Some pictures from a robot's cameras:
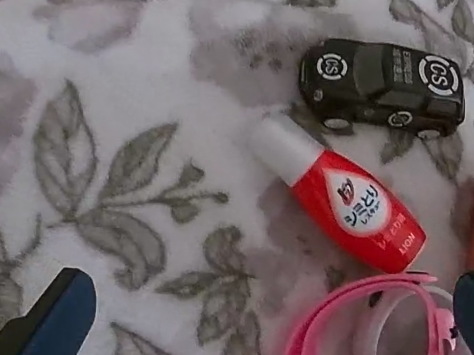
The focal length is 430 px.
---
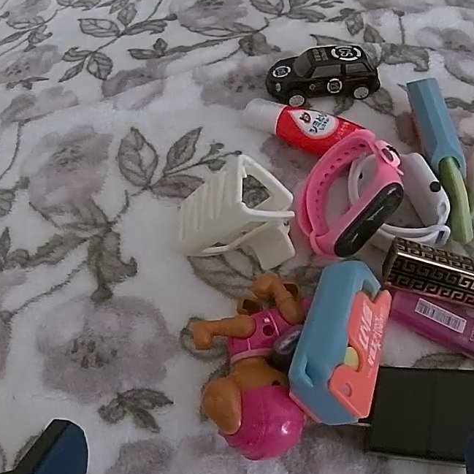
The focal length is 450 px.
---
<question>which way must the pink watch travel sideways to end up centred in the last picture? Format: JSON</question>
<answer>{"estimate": "left"}</answer>
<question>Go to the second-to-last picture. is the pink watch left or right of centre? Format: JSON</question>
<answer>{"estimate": "right"}</answer>
